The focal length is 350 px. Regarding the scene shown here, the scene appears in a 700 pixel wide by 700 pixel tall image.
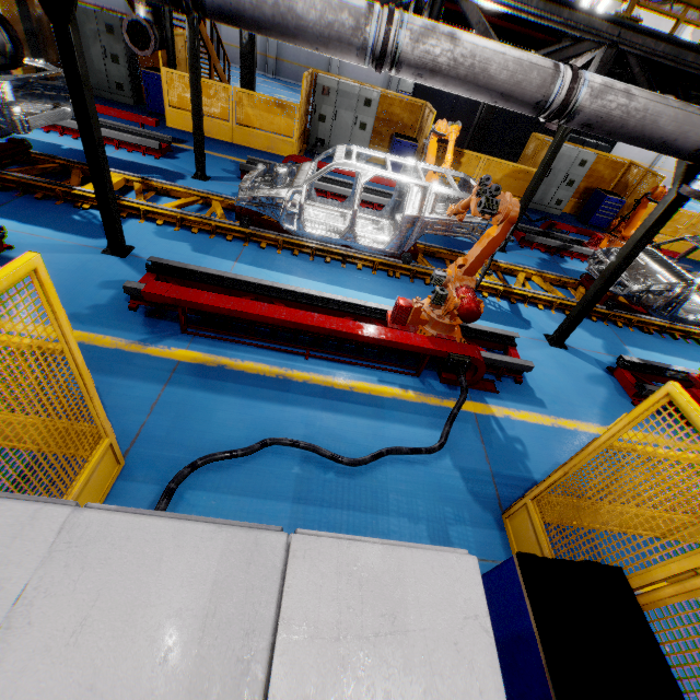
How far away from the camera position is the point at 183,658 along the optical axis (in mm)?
928

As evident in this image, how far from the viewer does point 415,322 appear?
5.30 m

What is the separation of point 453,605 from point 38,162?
1015cm

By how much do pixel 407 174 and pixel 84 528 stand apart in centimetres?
786

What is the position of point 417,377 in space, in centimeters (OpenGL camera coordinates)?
(99, -41, -518)

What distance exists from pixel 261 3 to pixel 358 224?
473 cm

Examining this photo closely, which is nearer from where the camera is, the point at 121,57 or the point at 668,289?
the point at 668,289

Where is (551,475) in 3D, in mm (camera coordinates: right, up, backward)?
(1876, -1164, -3254)

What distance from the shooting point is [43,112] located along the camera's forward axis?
657 cm

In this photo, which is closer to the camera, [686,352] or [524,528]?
[524,528]

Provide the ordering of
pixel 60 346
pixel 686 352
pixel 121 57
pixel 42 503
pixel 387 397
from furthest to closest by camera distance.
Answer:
pixel 121 57 → pixel 686 352 → pixel 387 397 → pixel 60 346 → pixel 42 503

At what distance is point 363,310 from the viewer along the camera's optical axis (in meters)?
5.68

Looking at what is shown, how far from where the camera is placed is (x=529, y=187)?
335 inches

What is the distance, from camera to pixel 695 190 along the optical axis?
4441mm

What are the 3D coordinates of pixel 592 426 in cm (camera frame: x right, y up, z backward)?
(364, -114, -526)

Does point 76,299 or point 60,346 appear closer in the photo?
point 60,346

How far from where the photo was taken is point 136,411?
379 cm

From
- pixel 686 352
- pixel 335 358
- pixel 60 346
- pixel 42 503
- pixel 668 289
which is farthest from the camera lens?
pixel 686 352

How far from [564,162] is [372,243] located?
33.9 feet

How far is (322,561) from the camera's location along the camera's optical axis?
1167 millimetres

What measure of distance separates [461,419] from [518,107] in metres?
3.76

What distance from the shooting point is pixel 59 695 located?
2.75 ft

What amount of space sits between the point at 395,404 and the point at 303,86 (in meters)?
10.3
